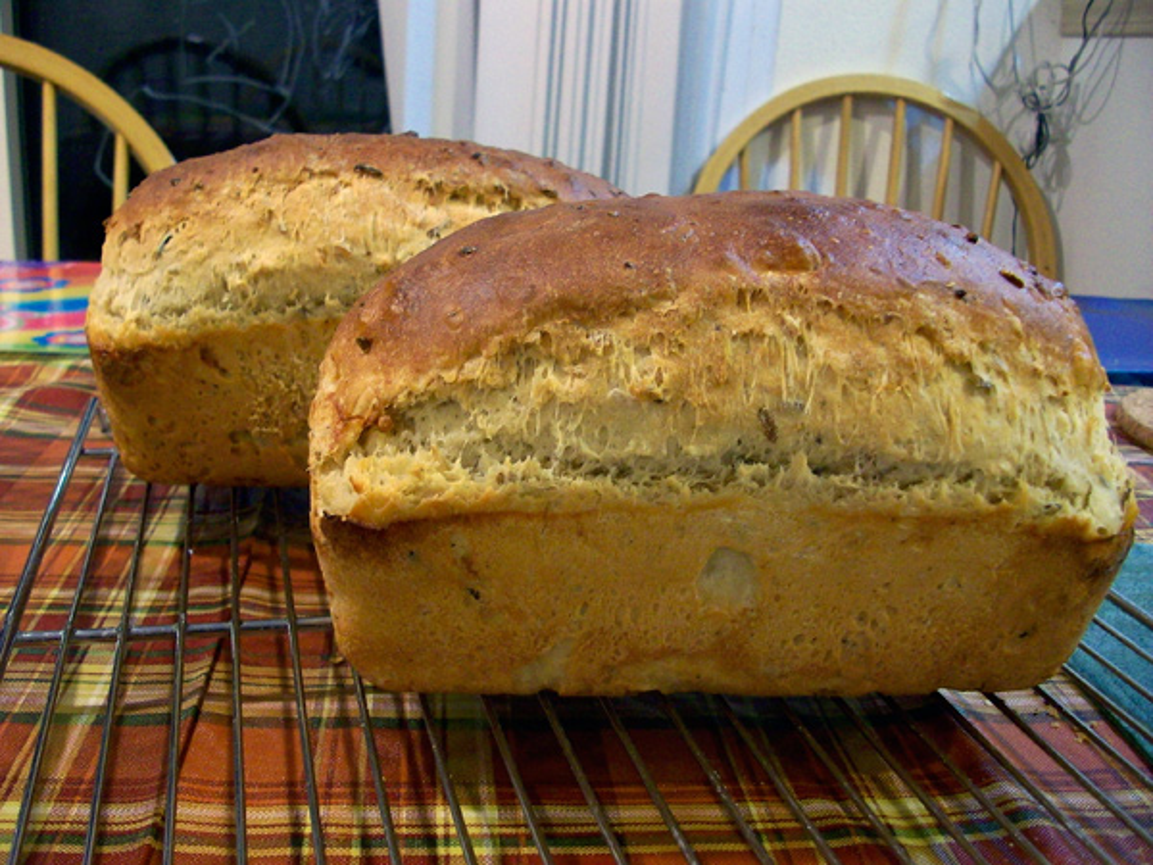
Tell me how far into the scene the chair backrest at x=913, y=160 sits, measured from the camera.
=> 142.6 centimetres
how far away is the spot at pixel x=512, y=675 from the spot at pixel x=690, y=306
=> 19.6 centimetres
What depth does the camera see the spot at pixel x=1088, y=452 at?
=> 62.3 centimetres
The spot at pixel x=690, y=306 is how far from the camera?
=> 61.2 centimetres
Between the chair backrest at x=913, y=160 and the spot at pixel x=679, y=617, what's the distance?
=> 93.7 centimetres
